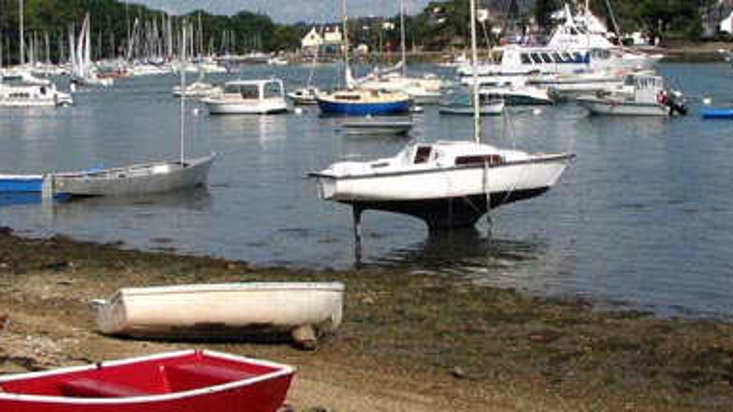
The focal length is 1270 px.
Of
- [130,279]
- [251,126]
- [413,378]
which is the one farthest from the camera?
[251,126]

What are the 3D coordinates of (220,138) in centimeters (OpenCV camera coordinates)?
(-822, -384, 7225)

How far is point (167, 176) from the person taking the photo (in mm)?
42396

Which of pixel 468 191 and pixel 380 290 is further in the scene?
pixel 468 191

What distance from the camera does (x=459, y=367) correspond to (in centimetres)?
1870

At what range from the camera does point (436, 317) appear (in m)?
22.2

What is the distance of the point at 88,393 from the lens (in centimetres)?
1308

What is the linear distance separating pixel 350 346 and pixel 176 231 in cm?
1623

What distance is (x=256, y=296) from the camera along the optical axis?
61.8ft

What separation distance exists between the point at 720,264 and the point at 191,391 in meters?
18.3

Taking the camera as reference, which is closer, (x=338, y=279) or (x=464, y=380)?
(x=464, y=380)

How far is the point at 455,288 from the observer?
25.4 meters

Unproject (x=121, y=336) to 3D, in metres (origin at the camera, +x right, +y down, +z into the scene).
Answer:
(-3.60, 1.92, 19.06)

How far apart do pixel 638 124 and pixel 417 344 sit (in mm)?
56450

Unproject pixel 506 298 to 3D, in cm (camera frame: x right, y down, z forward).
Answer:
(268, 176, 2431)

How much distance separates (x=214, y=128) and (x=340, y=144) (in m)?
17.6

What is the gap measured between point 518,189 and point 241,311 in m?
13.2

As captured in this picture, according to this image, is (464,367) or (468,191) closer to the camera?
(464,367)

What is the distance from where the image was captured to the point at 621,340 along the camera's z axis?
20.5 metres

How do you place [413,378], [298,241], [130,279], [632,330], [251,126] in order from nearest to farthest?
[413,378] → [632,330] → [130,279] → [298,241] → [251,126]

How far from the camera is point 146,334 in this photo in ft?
62.3

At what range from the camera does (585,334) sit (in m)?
20.9

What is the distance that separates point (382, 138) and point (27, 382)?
59.5 m
